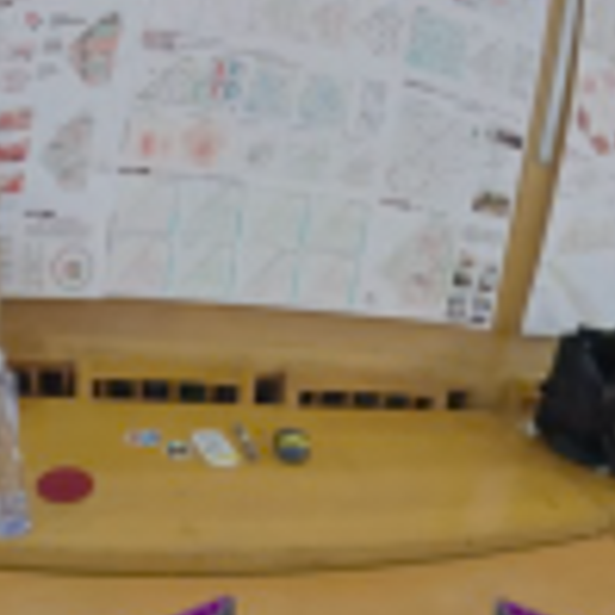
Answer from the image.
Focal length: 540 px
Any idea how far the wooden table at <357, 580> is from point <127, 251> (millimetres)? Use a full sentence.
In the real scene, the wooden table at <357, 580> and point <127, 251> are separated by 700 millimetres, point to point.
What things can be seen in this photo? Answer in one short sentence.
There is a wooden surface with a dark red disc, a few small items and a black object on it, a clear plastic-looking item at the left edge, printed sheets behind, and two purple tips at the bottom.
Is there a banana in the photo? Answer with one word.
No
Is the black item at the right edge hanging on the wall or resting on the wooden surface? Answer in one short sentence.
It is resting on the wooden surface.
